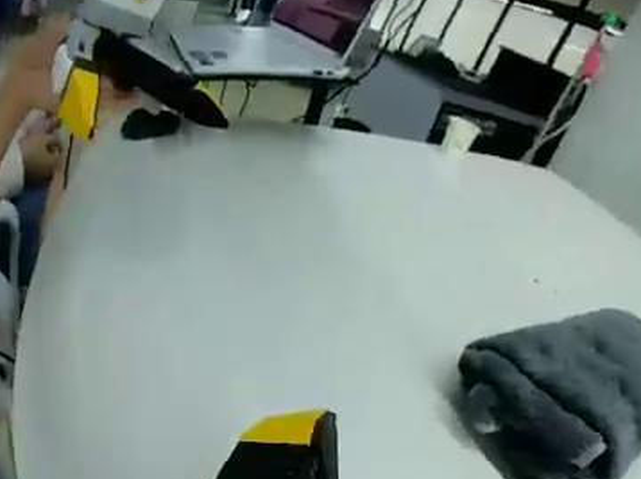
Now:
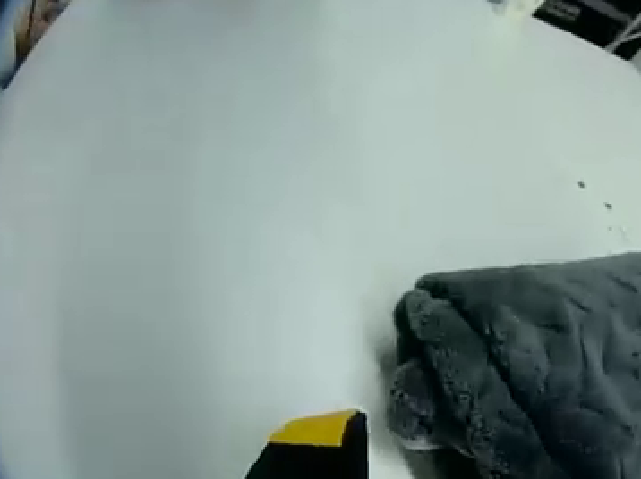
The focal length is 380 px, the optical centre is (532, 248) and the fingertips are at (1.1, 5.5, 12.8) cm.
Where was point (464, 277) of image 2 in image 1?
[493, 339]
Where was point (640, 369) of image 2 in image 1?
[596, 365]
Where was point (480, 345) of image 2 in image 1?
[514, 366]
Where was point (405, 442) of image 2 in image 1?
[482, 429]
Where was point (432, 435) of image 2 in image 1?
[497, 421]
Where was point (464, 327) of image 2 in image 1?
[503, 359]
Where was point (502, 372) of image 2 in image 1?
[529, 376]
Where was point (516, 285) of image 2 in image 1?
[522, 337]
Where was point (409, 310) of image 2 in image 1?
[469, 359]
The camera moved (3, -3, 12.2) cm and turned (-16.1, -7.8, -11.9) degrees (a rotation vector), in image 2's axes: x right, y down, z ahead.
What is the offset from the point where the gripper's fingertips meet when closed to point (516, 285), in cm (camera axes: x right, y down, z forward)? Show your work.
Match in image 1: (522, 337)
Lens distortion: too large to triangulate
Depth by eye ≈ 18.4 cm
Right of the camera = (x - centre x) · depth / focal length = (516 - 532) · 18.4 / 380 = -0.8 cm
Down from the camera = (y - centre y) · depth / focal length = (285 - 248) · 18.4 / 380 = 1.8 cm
From the fingertips = (right, down, depth) - fingertips = (-0.8, 1.8, 18.4) - (1.1, 5.5, 12.8) = (-1.9, -3.7, 5.6) cm
If I closed now, would that point be between the fingertips? no
